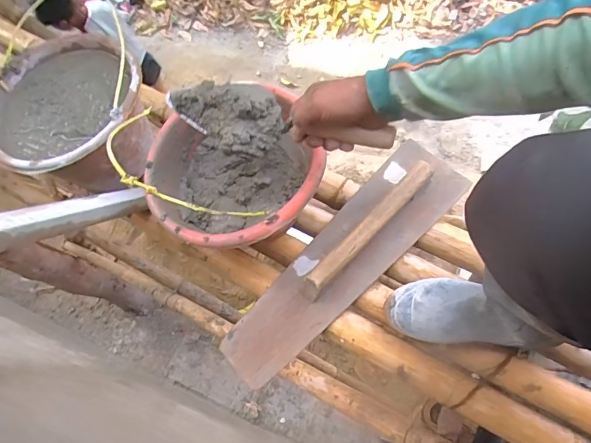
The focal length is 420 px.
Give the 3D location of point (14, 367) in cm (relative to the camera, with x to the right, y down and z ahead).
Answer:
(-111.3, 57.9, 166.5)

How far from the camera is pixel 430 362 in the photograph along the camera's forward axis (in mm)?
706

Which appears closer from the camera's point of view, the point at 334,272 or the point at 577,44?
the point at 577,44

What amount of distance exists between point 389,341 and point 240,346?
0.257m

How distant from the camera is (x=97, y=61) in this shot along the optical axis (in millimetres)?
806

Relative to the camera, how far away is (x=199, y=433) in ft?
6.227

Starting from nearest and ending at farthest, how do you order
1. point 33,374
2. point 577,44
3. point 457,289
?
point 577,44 → point 457,289 → point 33,374

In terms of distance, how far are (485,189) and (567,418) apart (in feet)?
1.754

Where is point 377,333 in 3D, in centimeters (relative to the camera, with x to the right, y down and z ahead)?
(14.3, 19.4, 72.9)

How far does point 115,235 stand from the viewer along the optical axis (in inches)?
57.14

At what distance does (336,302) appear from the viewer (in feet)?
2.458

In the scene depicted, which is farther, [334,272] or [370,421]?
[370,421]

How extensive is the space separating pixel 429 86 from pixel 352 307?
45.2 centimetres

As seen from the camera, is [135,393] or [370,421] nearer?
[370,421]

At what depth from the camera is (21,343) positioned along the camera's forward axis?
6.843ft

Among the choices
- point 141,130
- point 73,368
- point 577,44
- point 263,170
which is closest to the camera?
point 577,44

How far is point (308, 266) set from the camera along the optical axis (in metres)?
0.768

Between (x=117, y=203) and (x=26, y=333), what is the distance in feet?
7.016

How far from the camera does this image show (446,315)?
0.674 meters

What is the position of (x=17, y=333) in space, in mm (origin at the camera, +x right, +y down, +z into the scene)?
(-1495, 603, 2255)

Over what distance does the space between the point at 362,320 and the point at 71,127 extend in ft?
2.057

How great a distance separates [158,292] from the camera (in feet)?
5.325

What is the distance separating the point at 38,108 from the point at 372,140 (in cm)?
63.4
